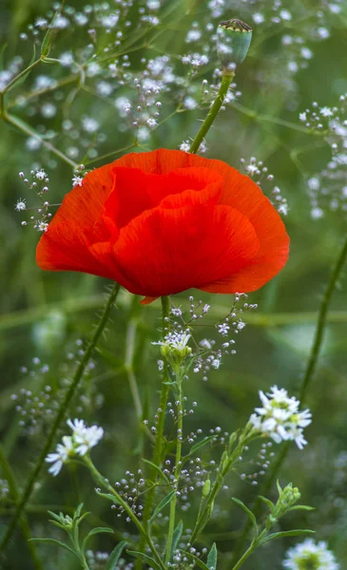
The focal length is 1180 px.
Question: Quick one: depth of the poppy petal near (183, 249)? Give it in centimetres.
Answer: 32.5 cm.

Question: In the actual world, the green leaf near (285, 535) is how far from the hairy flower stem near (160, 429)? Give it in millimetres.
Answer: Straight line: 47 mm.

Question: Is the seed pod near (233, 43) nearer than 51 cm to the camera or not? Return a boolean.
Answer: true

